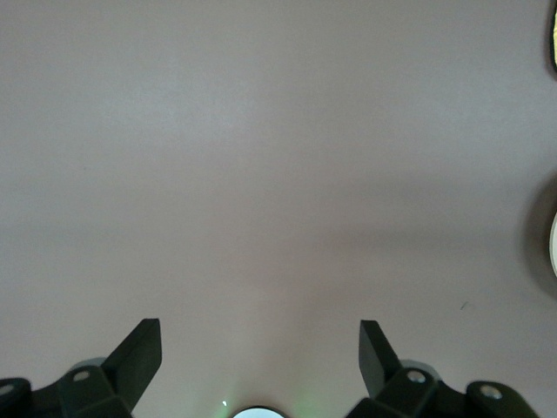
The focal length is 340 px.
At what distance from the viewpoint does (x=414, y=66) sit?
549 mm

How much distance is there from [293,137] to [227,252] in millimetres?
243

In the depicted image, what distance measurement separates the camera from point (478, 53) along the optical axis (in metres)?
0.541

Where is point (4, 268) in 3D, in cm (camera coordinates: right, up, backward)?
(-54.7, -11.1, -66.2)

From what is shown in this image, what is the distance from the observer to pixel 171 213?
0.622 m

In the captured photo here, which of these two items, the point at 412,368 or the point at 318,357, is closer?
the point at 412,368

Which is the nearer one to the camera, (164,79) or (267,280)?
(164,79)

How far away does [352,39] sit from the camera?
1.787 ft

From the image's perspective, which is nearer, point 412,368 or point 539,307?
point 412,368

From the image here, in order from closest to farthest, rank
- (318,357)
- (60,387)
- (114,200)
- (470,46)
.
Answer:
1. (60,387)
2. (470,46)
3. (114,200)
4. (318,357)

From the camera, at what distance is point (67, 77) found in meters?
0.581

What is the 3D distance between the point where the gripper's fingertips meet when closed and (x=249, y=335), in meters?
0.536

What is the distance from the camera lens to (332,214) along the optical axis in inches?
23.88

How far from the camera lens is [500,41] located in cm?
53.5

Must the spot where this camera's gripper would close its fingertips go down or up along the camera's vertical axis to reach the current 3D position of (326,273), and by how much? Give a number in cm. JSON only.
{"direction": "down", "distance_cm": 5.2}

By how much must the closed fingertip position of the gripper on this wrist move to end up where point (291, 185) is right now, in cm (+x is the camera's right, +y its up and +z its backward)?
(2.8, 11.0, -43.5)

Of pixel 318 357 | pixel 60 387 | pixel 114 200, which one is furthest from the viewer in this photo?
pixel 318 357

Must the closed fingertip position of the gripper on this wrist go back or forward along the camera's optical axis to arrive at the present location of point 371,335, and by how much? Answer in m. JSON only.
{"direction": "back", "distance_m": 0.032}

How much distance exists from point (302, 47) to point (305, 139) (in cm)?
14.9

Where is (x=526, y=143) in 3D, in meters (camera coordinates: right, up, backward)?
(0.416, 0.118, -0.566)

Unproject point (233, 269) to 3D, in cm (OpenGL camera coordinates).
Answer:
(-9.0, -10.7, -63.8)

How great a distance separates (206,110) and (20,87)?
13.10 inches

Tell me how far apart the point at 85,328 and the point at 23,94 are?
45.8 cm

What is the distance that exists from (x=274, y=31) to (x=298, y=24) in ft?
0.134

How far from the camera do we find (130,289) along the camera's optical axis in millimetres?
659

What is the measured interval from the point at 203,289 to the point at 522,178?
610 millimetres

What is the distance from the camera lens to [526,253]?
1.987 ft
